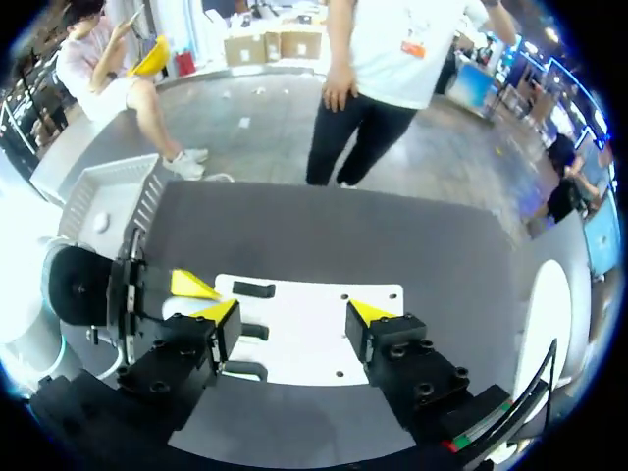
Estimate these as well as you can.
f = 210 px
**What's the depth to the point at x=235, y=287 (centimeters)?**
Estimated at 27.4 centimeters.

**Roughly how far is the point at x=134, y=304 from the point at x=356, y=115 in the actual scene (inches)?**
Estimated: 30.7 inches.

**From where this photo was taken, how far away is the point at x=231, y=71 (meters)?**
The camera is 2.100 meters from the point at x=231, y=71.

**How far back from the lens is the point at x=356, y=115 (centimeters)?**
It's about 64.6 centimeters away.

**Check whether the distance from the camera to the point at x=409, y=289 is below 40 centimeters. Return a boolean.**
true

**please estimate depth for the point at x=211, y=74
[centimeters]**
211.3 centimeters, roughly.

